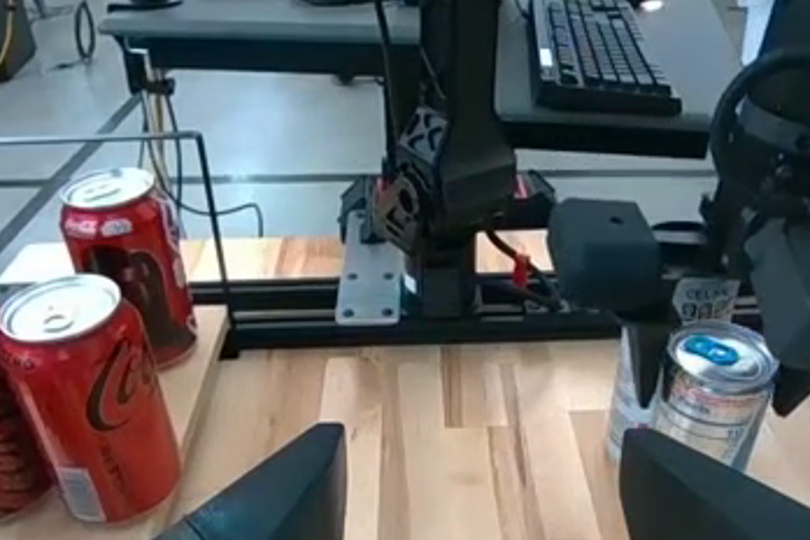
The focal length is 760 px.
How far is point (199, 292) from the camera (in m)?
0.633
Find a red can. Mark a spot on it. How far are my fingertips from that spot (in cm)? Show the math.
Where the fingertips would meet: pixel (486, 457), depth ≈ 11.0 cm
Red can: pixel (75, 352), depth ≈ 33.3 cm
Ahead = object depth - fingertip depth = 33.3 - 11.0 = 22.3 cm
Right of the fingertips ≈ -16.1 cm
Down from the fingertips ≈ -0.7 cm
Distance = √(ahead² + right² + down²) = √(22.3² + (-16.1)² + (-0.7)²) = 27.5 cm
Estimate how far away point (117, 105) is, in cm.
357.6
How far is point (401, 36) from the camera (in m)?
0.848
